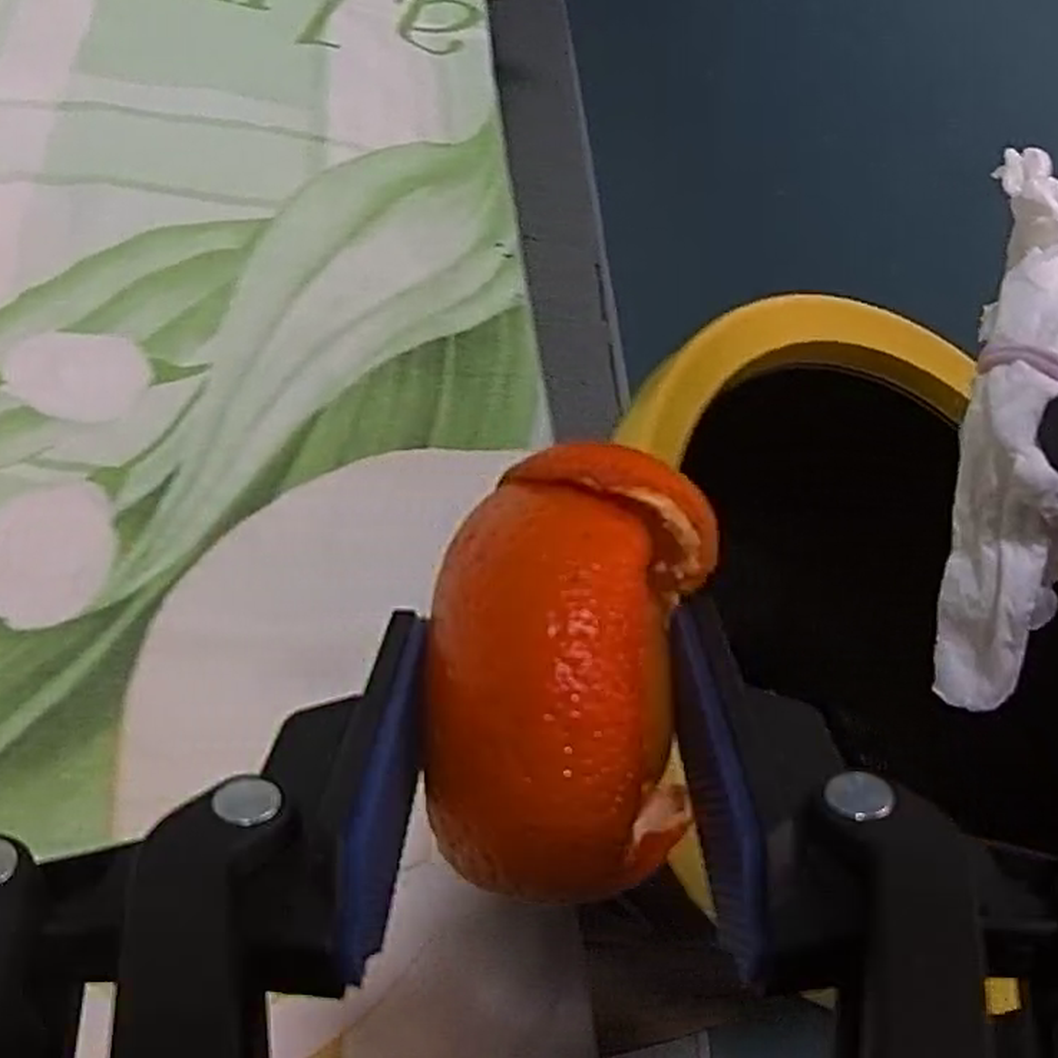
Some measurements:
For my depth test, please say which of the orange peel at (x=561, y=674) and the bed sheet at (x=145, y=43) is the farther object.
bed sheet

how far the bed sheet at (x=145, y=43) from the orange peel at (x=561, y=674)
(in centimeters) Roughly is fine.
39

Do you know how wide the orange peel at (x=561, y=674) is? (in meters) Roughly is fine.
0.03

